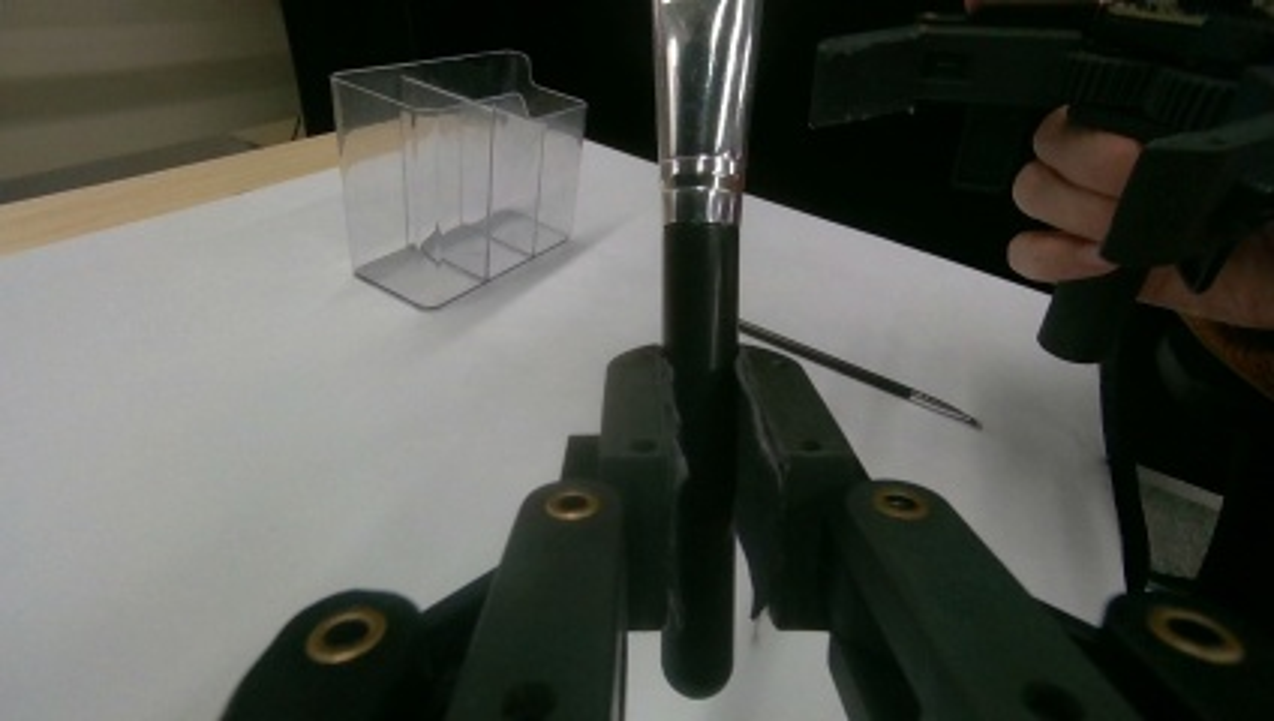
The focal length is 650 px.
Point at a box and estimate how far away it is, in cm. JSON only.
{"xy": [458, 136], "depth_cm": 28.9}
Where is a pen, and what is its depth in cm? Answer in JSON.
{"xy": [908, 392], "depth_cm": 33.6}
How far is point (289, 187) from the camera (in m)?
0.41
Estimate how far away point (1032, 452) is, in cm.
31.6
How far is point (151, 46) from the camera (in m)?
1.25
